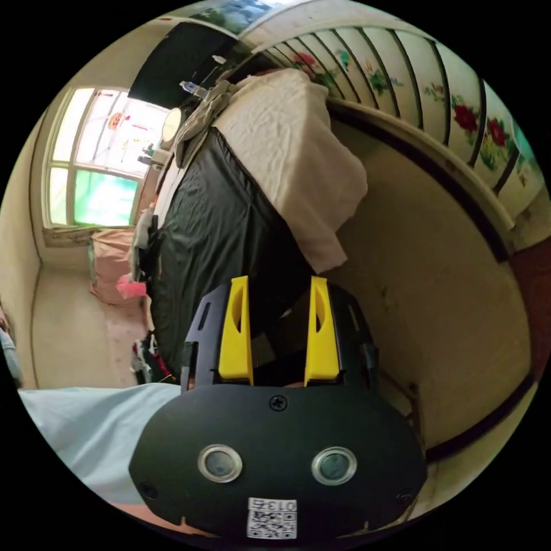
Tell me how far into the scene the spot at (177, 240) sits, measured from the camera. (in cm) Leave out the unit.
40.5
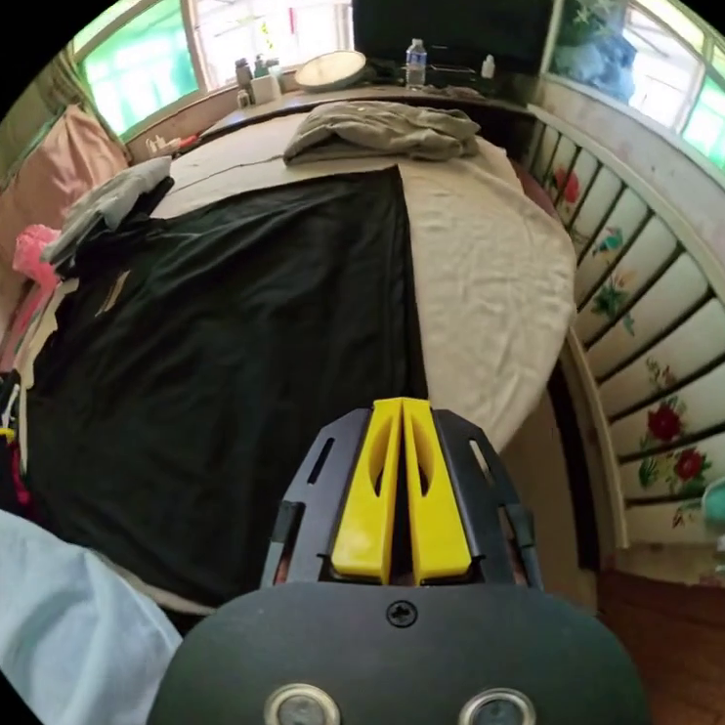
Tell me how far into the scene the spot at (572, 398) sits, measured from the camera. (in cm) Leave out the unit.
84.5
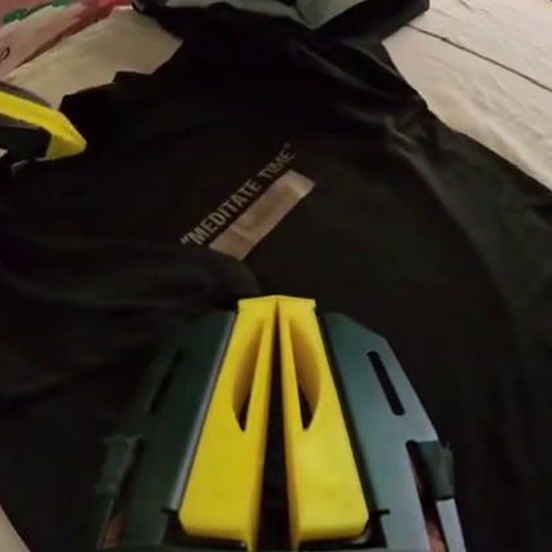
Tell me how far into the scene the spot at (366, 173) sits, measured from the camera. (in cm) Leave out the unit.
28.9
